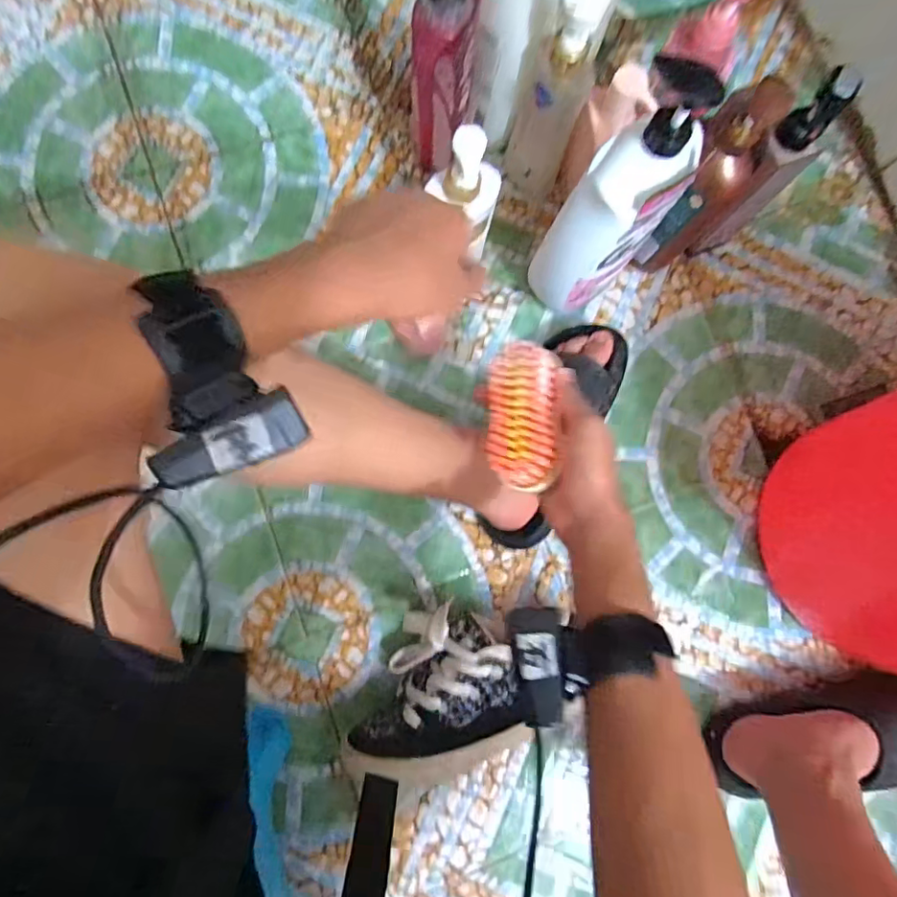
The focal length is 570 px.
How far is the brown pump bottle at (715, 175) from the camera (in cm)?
60.6
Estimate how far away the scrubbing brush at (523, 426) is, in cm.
45.2
